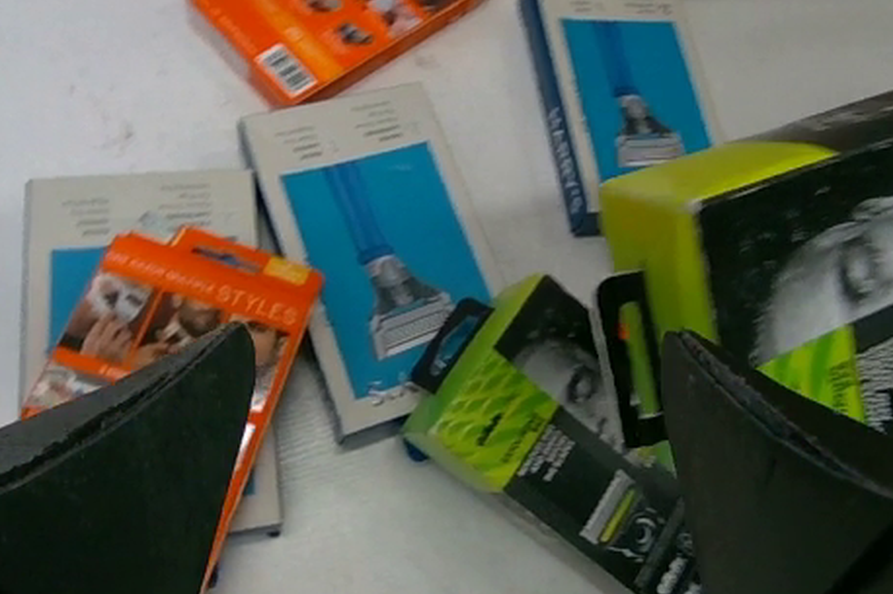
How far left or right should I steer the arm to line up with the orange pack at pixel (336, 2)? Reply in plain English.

Roughly 9.5 cm to the left for the orange pack at pixel (336, 2).

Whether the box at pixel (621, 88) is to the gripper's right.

Yes

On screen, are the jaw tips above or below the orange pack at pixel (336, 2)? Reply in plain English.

In the camera image, the jaw tips are below the orange pack at pixel (336, 2).

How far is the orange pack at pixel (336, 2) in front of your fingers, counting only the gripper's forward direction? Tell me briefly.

34.9 cm along the approach axis.

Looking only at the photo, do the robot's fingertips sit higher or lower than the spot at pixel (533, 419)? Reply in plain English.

In the photo, the robot's fingertips appear higher than the spot at pixel (533, 419).

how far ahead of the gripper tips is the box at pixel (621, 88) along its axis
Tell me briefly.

32.6 cm or so.

